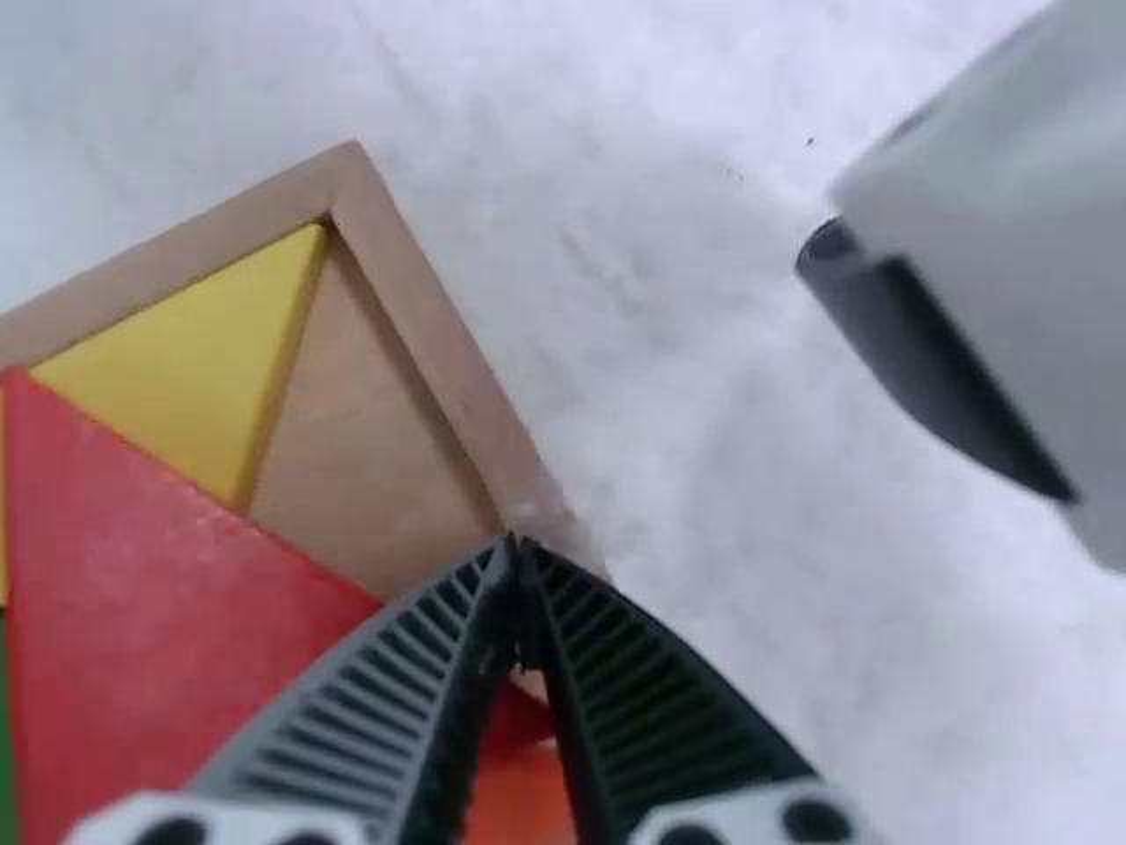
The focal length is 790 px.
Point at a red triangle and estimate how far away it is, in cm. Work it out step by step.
Location: (162, 615)
Opposite edges: (15, 764), (194, 485)
Apparent span = √((194 − 15)² + (764 − 485)²) = 331 px
Real span ≈ 4.8 cm
Distance = focal length × real span ÷ apparent span = 790 × 4.8 ÷ 331 = 11.5 cm
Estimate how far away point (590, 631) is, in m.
0.104
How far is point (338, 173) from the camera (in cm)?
13.0
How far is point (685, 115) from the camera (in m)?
0.142
